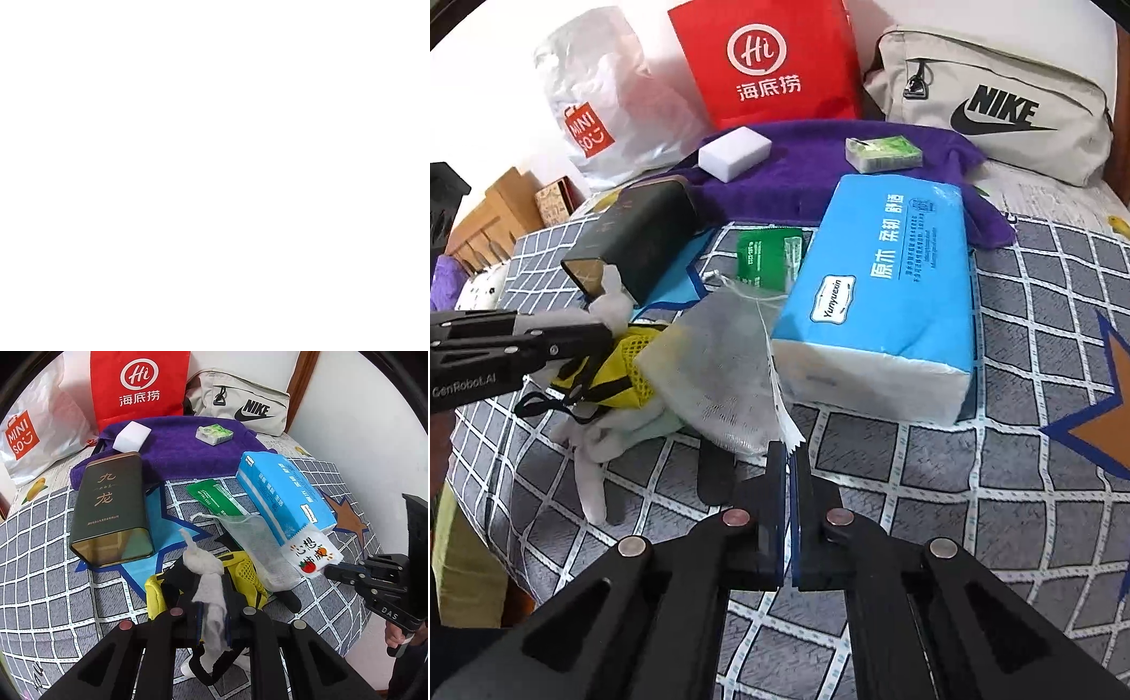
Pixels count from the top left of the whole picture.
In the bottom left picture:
Estimate the camera's range to the small green tissue packet at (214, 434). I need it in inches. Round it. Write numbers in words.
Eleven inches
How far away does the white sponge block at (131, 437) sit from the point where this was shot (inches)? Round it. Write numbers in words.
Nine inches
please estimate depth for the beige waist bag at (240, 405)
I need it in inches. Round it. Write numbers in words.
Thirteen inches
Estimate the depth separation of the flat green packet at (214, 497) relative to the point at (110, 512). I need it in inches. Round it. Write numbers in words.
Four inches
What's the distance to the purple towel at (185, 450) from the camera position (inches)? Round it. Write numbers in words.
Eleven inches
